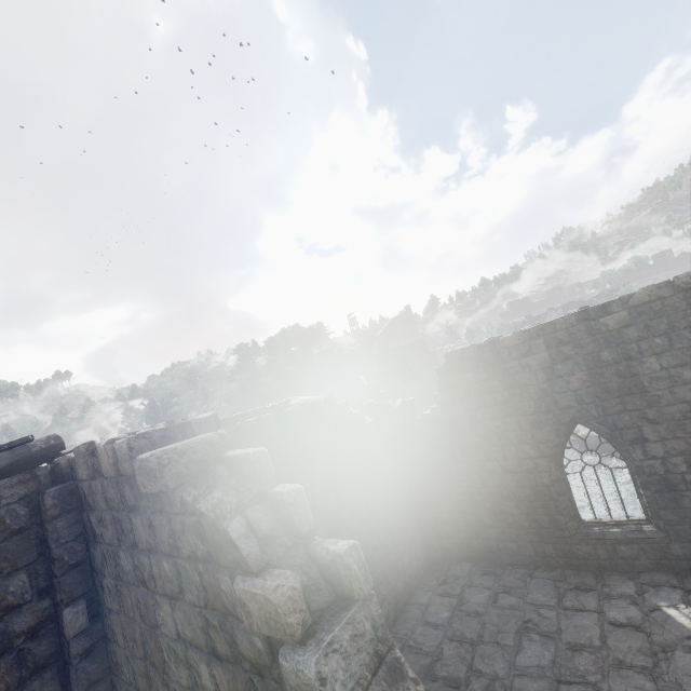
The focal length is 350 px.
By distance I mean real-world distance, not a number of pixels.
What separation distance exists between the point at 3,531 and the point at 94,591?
1.39 meters

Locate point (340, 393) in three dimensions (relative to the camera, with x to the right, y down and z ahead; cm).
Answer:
(-103, 1016, 7306)

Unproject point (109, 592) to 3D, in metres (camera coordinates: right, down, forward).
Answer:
(-2.99, 3.13, 4.38)

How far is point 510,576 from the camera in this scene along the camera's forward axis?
33.5 feet

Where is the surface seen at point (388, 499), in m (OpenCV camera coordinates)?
(1.35, 4.87, 10.95)

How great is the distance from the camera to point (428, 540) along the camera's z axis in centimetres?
1188

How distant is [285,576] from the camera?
239 cm

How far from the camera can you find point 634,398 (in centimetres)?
873

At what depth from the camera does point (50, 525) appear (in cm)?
458

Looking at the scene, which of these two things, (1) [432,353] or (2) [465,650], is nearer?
(2) [465,650]

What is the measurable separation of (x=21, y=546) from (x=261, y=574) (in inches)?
168

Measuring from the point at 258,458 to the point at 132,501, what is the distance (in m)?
1.77

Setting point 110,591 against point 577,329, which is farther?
point 577,329

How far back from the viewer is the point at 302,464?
862 centimetres

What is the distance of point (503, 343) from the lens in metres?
10.3

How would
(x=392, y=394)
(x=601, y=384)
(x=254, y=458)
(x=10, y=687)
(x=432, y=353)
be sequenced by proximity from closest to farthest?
(x=254, y=458), (x=10, y=687), (x=601, y=384), (x=392, y=394), (x=432, y=353)

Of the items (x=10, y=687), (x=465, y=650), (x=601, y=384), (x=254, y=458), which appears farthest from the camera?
(x=601, y=384)

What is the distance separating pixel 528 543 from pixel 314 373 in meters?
70.0

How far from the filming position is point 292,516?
9.30 feet

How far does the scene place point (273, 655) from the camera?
2.49 metres

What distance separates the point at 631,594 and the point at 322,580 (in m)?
10.0

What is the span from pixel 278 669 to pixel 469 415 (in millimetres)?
9745
